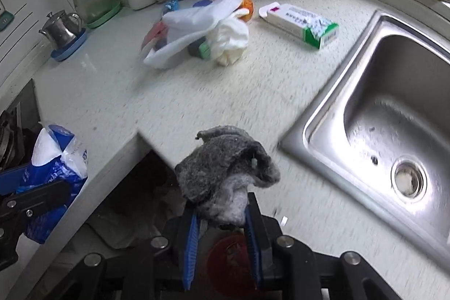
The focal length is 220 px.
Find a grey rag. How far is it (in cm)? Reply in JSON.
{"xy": [225, 175], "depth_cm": 10.5}
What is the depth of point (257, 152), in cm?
10.7
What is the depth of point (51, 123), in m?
0.35
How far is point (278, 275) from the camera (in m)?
0.06
